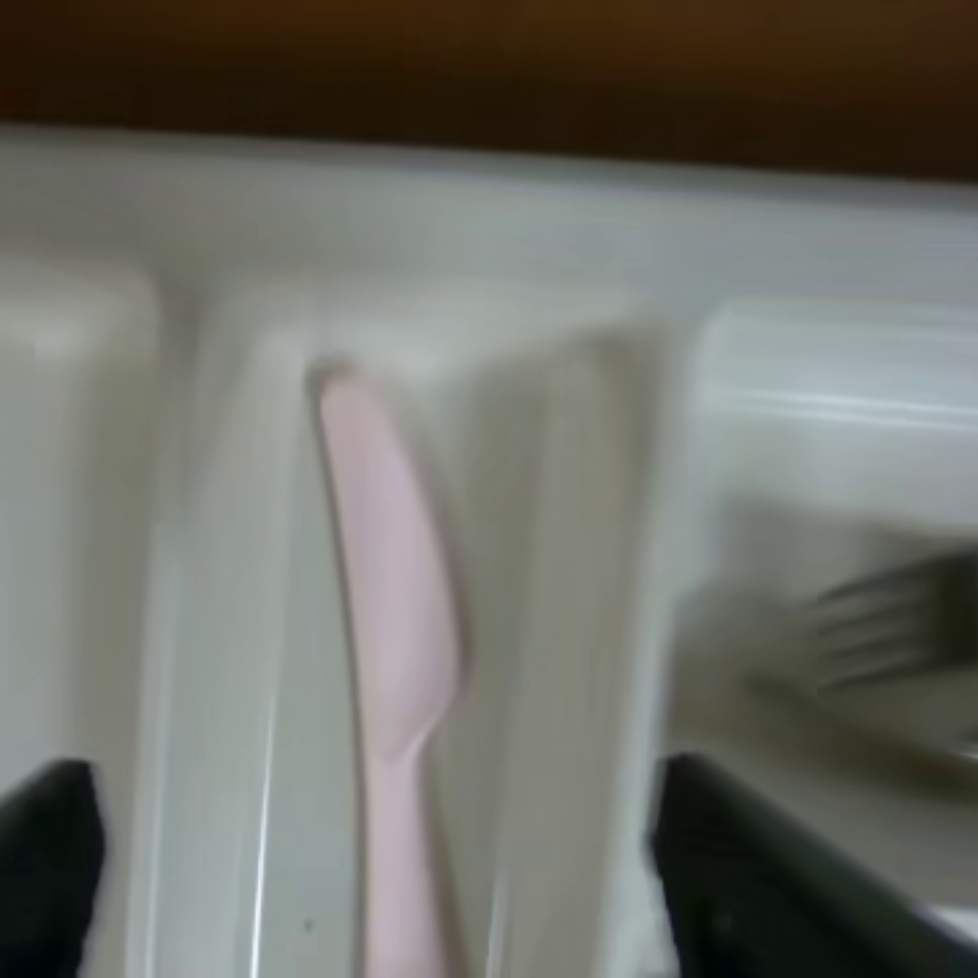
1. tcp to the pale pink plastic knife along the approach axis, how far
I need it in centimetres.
About 8.9 cm
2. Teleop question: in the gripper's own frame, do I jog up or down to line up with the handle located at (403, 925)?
Down
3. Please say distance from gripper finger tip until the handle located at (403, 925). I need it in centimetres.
About 12.0 cm
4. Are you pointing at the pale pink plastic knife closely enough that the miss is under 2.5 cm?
No
